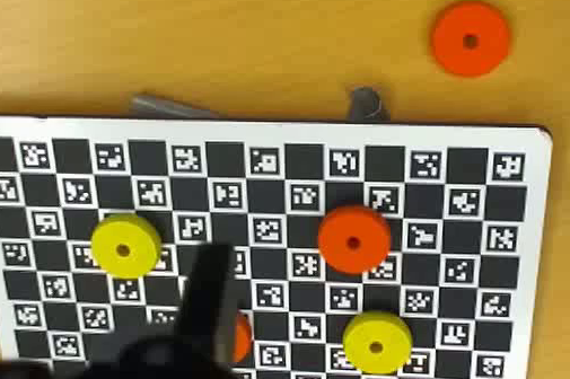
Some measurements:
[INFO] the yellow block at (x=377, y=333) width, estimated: 36 mm
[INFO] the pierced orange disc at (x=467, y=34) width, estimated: 37 mm
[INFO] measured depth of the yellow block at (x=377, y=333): 440 mm
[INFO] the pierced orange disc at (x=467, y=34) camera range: 393 mm
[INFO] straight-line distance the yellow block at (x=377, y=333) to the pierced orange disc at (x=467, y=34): 164 mm
